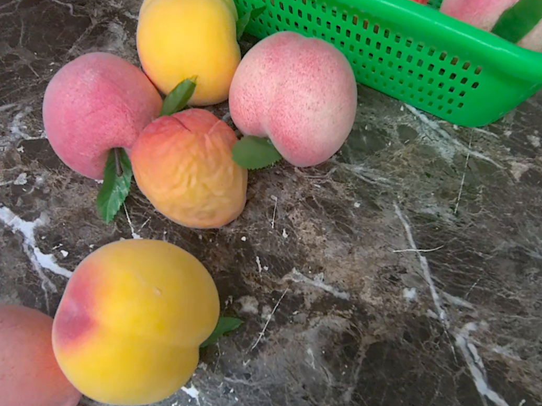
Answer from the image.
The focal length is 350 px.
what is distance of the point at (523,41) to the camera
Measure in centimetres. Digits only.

23.1

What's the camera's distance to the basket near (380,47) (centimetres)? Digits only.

23.6

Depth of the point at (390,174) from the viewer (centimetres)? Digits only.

26.5

